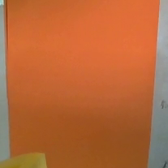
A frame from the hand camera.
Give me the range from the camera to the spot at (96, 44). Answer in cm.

16.3 cm

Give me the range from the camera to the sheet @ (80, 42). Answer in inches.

6.1 in

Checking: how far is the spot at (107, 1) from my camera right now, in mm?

161 mm

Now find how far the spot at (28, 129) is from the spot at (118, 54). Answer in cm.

6.4 cm

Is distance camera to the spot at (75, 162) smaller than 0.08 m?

no

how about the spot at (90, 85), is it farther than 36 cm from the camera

no

